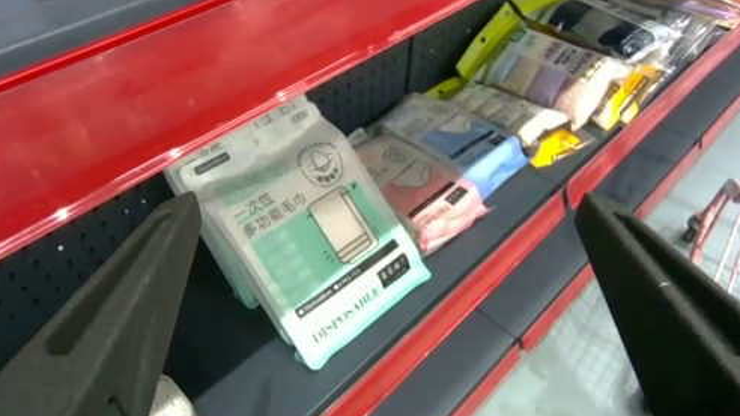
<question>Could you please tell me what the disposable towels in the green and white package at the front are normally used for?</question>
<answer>They are normally used for wiping or drying things and are then thrown away.</answer>
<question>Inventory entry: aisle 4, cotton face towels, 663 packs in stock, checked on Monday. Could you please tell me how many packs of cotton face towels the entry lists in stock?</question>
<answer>663 packs</answer>
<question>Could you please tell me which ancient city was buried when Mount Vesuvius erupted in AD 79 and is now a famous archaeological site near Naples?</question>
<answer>The city was Pompeii.</answer>
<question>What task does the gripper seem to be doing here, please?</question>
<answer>Picking or arranging packages on a shelf</answer>
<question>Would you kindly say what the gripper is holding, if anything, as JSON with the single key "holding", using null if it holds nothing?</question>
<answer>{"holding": null}</answer>
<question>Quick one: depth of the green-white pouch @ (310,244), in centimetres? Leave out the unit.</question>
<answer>51.8</answer>
